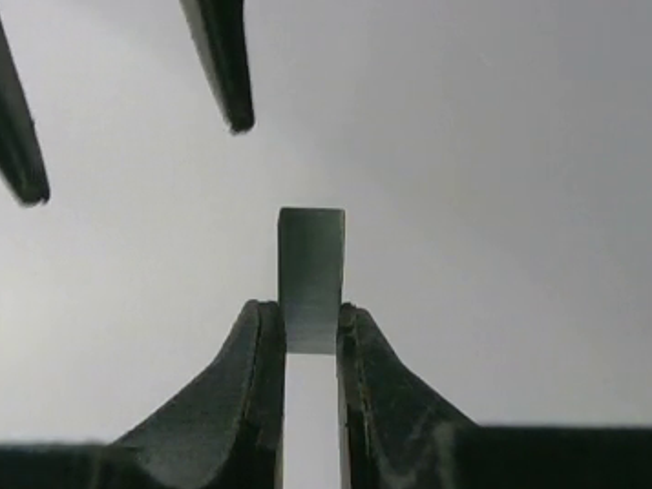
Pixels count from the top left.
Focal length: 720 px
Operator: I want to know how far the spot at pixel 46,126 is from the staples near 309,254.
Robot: 0.643 m
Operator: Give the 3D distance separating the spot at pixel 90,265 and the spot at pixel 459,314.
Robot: 0.362 m
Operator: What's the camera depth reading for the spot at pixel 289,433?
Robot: 0.672 m
